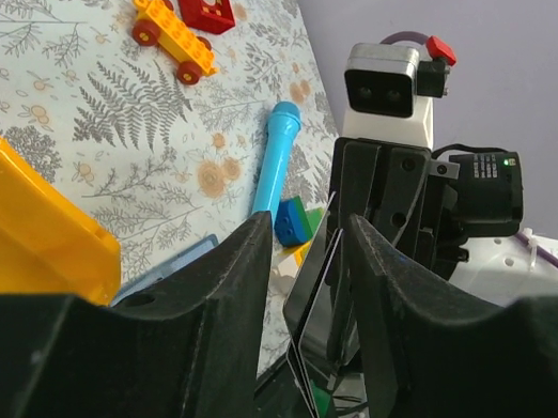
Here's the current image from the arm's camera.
Do we move right or left to line up with the yellow box at (45,247)? Use a full sentence.
Answer: Relative to my fingers, the yellow box at (45,247) is on my left.
Give the along-axis distance from the fingertip plane to the yellow box at (45,247). Use a full sentence.
Answer: Along where the gripper points, the separation between its tips and the yellow box at (45,247) is 7.0 cm.
